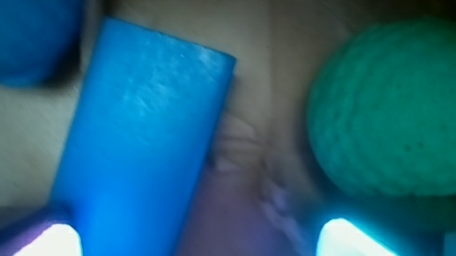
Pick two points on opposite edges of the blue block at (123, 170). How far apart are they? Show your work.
Physical size ~ 4.1 cm
Edges: (63, 152), (193, 193)
Apparent size = sqrt((193 - 63)**2 + (193 - 152)**2) = 136 px
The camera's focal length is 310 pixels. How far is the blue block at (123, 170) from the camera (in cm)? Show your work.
Distance from the camera = focal length * physical size / apparent size = 310 * 4.1 / 136 = 9.3 cm
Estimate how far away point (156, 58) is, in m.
0.087
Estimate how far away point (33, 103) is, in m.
0.109
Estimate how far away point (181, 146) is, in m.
0.087
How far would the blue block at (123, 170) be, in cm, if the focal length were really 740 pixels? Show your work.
Distance from the camera = focal length * physical size / apparent size = 740 * 4.1 / 136 = 22.3 cm
